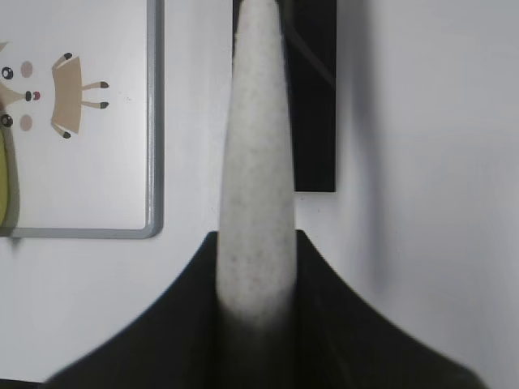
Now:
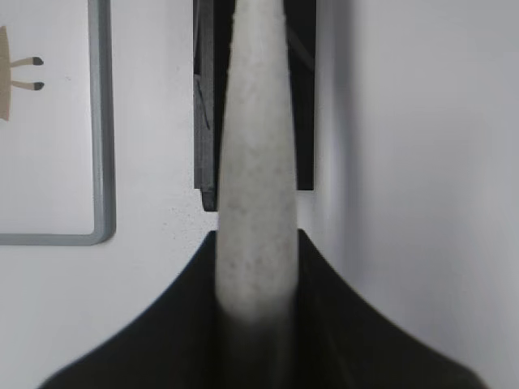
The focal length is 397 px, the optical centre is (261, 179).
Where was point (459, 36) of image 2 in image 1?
[464, 58]
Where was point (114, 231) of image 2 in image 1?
[162, 227]
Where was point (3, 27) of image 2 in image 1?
[77, 58]
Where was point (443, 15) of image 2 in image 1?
[450, 41]
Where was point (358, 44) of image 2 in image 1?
[374, 66]
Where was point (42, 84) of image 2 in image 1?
[107, 104]
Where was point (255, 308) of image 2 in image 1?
moved
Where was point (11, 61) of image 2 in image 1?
[83, 85]
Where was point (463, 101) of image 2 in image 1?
[469, 115]
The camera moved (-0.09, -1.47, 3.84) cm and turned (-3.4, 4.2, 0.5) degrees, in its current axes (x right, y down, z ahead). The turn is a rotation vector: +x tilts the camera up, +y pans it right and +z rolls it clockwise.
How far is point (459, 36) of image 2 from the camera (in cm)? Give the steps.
Match in image 1: (464, 58)
Lens distortion: small
Corrected for the turn = (464, 58) rotated by (3.4, -4.2, -0.5) degrees = (431, 35)
Parallax in x = 431 − 459 = -28 px
Pixels from centre = 431 − 261 = 170 px
Depth = (focal length × move right − pixels from centre × move ahead) / parallax = (397 × (-0.09) − 170 × 3.84) / (-28) = (-35.73 − 652.8) / (-28) = -688.53 / (-28) = 24.6 cm
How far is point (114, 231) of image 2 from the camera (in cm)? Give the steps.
Match in image 1: (162, 227)
Lens distortion: small
Corrected for the turn = (162, 227) rotated by (3.4, -4.2, -0.5) degrees = (131, 205)
Parallax in y = 205 − 231 = -26 px
Pixels from centre = 205 − 179 = 26 px
Depth = (focal length × move down − pixels from centre × move ahead) / parallax = (397 × (-1.47) − 26 × 3.84) / (-26) = (-583.59 − 99.84) / (-26) = -683.43 / (-26) = 26.3 cm
